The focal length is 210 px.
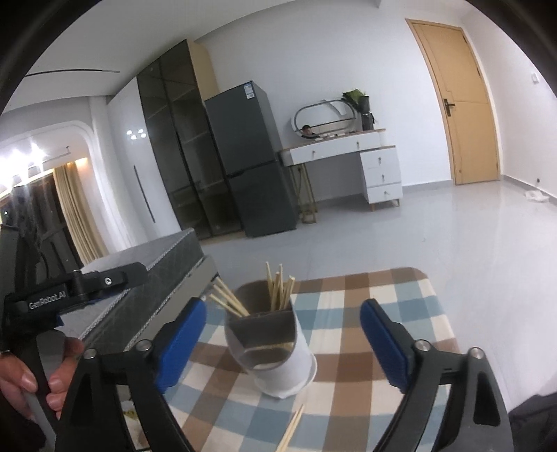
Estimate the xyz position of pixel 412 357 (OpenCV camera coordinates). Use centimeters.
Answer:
(5.2, 4.7, 6.6)

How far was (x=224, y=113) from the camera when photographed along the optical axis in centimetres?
157.5

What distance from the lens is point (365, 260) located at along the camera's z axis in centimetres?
121.5

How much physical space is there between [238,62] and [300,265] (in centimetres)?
228.9

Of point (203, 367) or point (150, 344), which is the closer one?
point (150, 344)

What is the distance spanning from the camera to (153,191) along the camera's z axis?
2150 millimetres

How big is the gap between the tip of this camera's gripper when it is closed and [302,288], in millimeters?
459

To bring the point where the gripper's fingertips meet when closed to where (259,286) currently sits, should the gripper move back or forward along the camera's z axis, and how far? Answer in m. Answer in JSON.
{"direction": "forward", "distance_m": 0.197}

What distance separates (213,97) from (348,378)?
2.077 m

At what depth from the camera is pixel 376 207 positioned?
1.929 m

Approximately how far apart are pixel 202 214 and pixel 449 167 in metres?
2.896

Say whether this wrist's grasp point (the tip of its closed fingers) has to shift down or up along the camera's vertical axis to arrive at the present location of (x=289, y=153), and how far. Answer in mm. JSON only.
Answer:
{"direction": "up", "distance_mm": 783}

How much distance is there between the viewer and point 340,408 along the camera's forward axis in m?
0.251

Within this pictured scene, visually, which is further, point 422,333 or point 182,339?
point 422,333

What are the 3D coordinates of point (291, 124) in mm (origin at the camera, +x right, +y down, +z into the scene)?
(73, -1226, 2018)

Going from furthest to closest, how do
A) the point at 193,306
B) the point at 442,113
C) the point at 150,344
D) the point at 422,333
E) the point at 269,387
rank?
the point at 442,113 → the point at 422,333 → the point at 269,387 → the point at 193,306 → the point at 150,344

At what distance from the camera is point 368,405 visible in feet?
0.784

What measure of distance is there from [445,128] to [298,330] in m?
2.667

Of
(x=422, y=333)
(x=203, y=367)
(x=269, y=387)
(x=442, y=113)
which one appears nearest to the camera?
(x=269, y=387)

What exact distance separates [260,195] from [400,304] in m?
1.626

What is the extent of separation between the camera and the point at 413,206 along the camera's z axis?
1.734 m

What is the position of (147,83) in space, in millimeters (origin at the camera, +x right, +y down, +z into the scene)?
(-1549, -1789, 1548)

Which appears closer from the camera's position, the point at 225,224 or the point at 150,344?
the point at 150,344

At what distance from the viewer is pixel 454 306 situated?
677mm

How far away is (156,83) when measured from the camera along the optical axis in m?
1.545

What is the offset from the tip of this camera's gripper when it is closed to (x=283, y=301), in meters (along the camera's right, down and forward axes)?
(-0.002, 0.051, 0.173)

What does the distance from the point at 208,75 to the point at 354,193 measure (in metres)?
2.120
